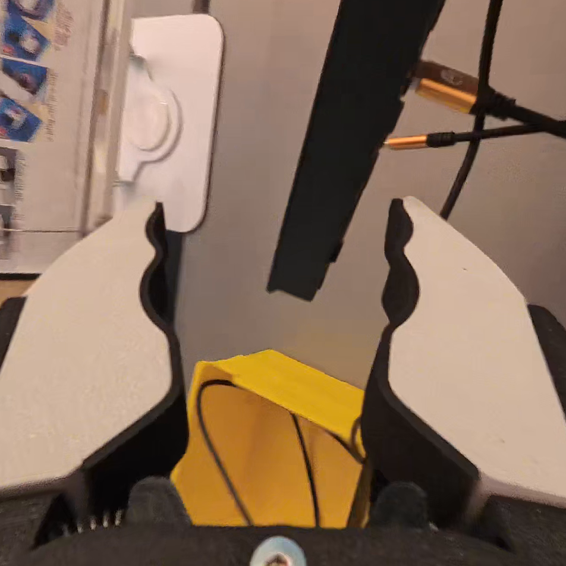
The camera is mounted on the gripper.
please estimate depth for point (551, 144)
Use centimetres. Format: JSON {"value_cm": 33.8}
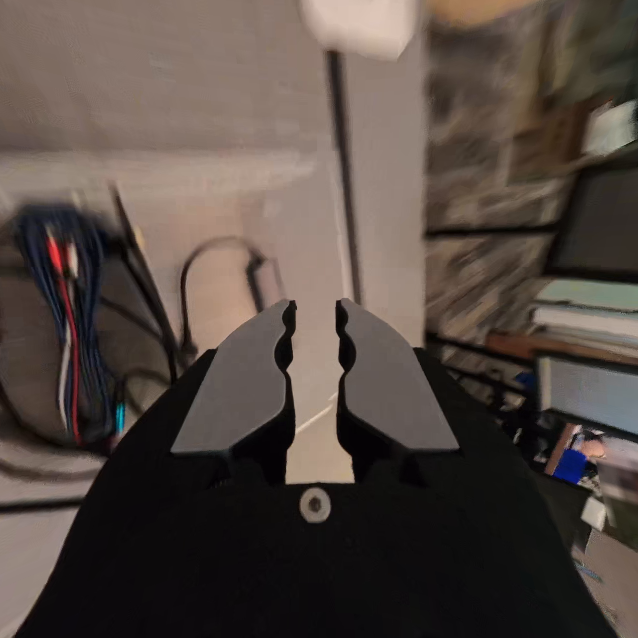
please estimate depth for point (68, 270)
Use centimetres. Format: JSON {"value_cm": 16.1}
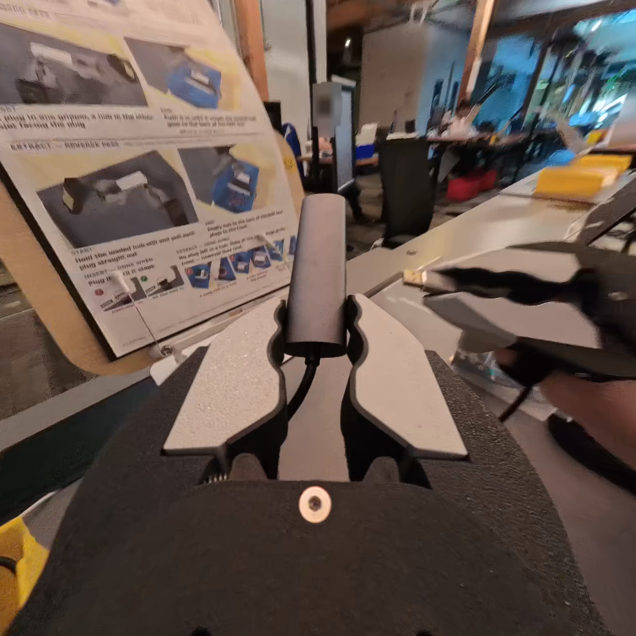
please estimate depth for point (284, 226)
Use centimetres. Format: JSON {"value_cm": 39.5}
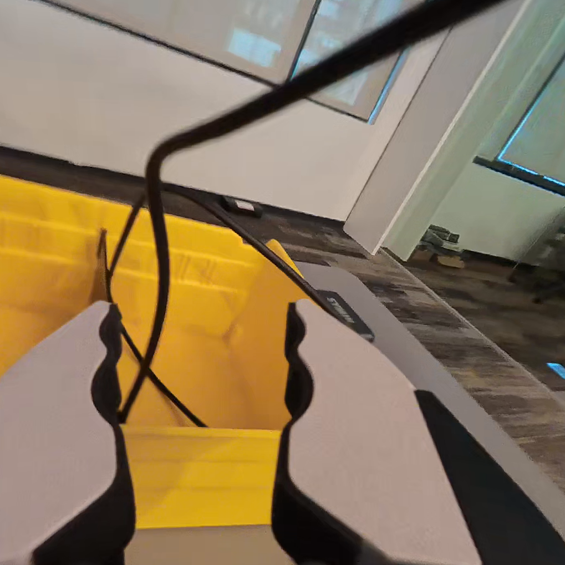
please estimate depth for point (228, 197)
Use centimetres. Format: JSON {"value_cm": 306.3}
